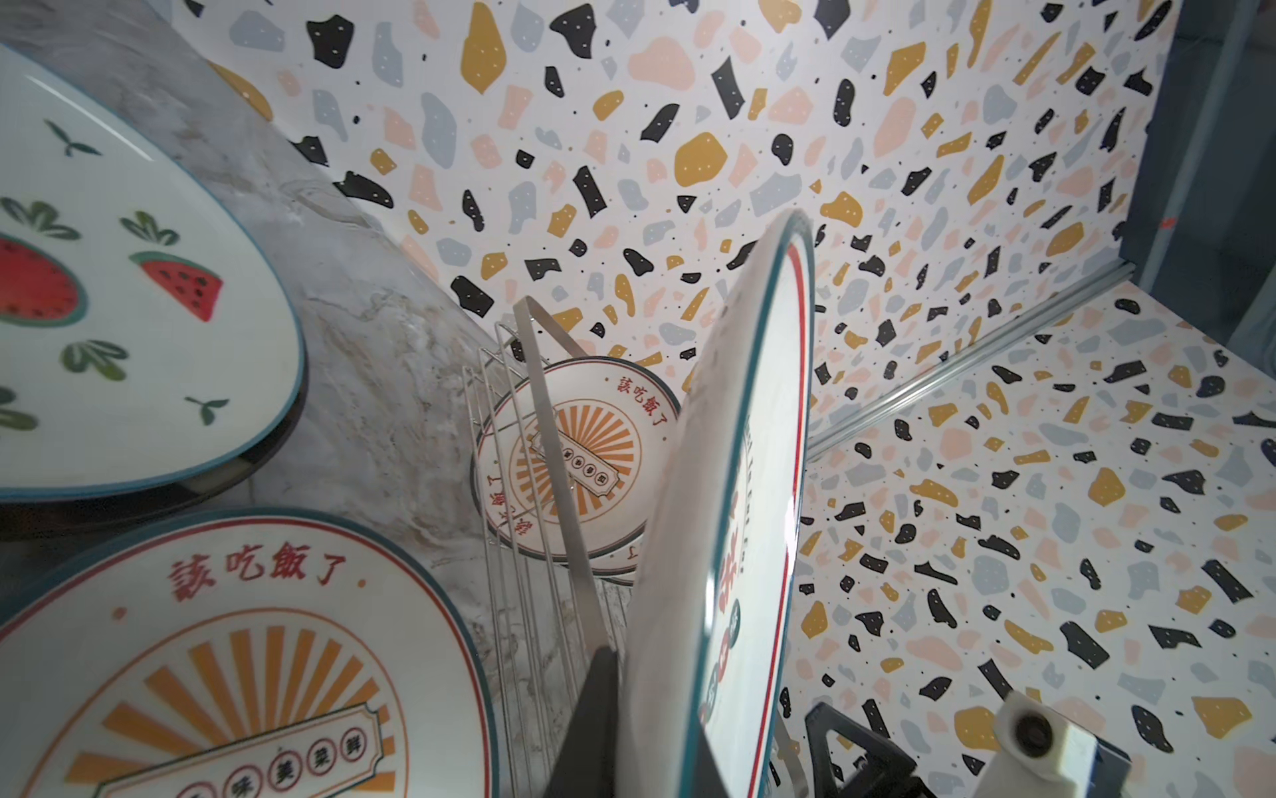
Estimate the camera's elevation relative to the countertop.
approximately 23 cm

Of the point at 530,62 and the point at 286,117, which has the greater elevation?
the point at 530,62

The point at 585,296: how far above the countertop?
approximately 12 cm

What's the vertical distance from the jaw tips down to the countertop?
approximately 18 cm

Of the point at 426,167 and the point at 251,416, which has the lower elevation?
the point at 251,416

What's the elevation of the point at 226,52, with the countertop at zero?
approximately 0 cm

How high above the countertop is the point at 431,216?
approximately 3 cm

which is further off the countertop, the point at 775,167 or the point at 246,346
the point at 775,167

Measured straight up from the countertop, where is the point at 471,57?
approximately 17 cm

